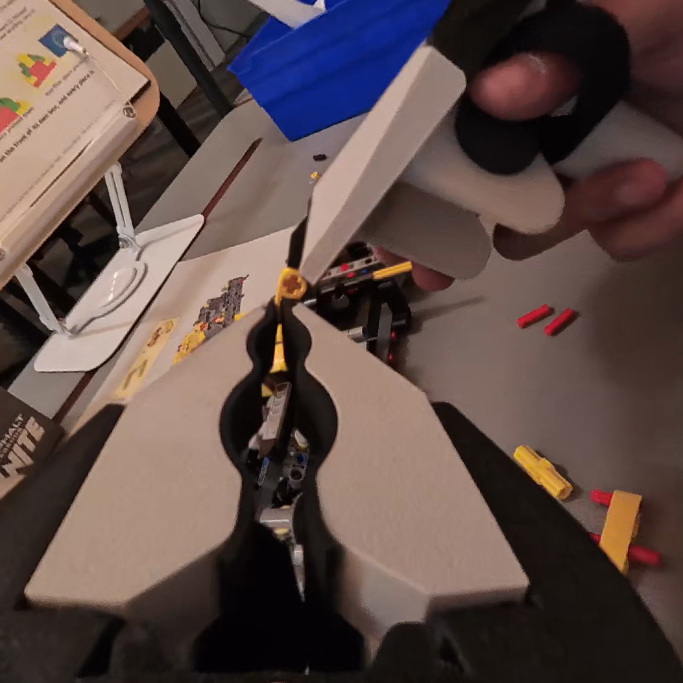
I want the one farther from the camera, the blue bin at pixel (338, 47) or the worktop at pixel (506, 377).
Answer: blue bin
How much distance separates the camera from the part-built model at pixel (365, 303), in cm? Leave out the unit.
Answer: 32.0
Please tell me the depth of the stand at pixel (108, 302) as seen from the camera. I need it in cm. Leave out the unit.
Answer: 55.4
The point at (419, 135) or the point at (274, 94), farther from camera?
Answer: point at (274, 94)
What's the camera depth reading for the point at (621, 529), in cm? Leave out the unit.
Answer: 18.2
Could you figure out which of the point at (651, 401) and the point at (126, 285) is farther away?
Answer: point at (126, 285)
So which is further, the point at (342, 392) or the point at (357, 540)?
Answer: point at (342, 392)
